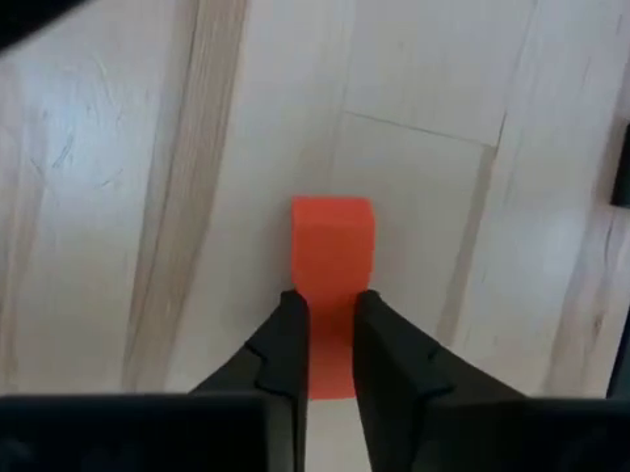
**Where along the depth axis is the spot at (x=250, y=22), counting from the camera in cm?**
~8.4 cm

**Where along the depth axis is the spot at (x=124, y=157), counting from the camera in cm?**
~8.5 cm

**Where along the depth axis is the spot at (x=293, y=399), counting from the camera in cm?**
~6.1 cm

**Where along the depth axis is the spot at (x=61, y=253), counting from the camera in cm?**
~8.7 cm

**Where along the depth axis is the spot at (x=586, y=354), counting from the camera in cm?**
~10.9 cm

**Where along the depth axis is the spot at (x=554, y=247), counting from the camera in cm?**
~10.2 cm

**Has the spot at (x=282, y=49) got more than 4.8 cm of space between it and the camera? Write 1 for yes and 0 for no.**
1

